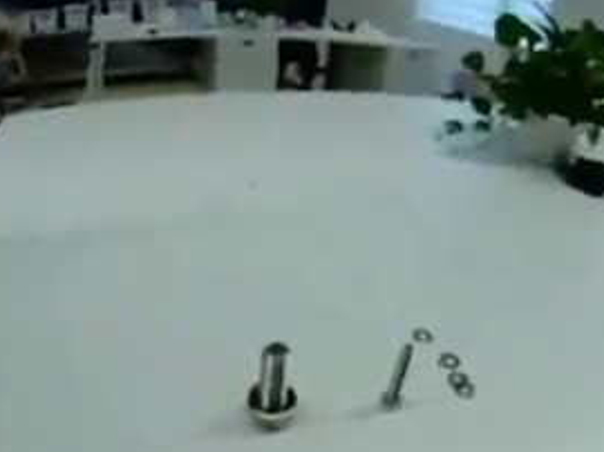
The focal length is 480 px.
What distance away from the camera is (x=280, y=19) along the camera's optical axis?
3.705m

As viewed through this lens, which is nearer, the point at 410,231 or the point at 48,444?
the point at 48,444

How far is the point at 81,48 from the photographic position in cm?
456.7

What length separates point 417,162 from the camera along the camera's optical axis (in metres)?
0.886

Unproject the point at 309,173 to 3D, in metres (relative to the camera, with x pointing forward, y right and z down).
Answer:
(0.771, 0.013, -0.086)

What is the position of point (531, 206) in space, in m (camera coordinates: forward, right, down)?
(0.773, 0.406, -0.044)

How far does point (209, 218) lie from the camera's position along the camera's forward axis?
0.606 metres

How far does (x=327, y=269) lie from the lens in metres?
0.524

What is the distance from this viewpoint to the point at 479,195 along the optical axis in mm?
780

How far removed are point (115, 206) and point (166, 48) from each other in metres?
4.367

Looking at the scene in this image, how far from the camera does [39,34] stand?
448.9 centimetres

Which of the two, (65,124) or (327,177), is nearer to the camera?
(327,177)

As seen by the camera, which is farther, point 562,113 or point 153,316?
point 562,113

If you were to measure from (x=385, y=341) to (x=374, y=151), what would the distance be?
1.817 feet

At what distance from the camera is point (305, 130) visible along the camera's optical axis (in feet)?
3.218

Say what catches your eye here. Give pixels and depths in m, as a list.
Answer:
- threaded stud [274, 383]: 0.312 m
- potted plant [567, 79]: 0.867 m
- white bench [182, 218]: 0.600 m

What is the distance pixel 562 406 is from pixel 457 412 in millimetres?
114

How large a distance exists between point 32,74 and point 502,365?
5.294 metres
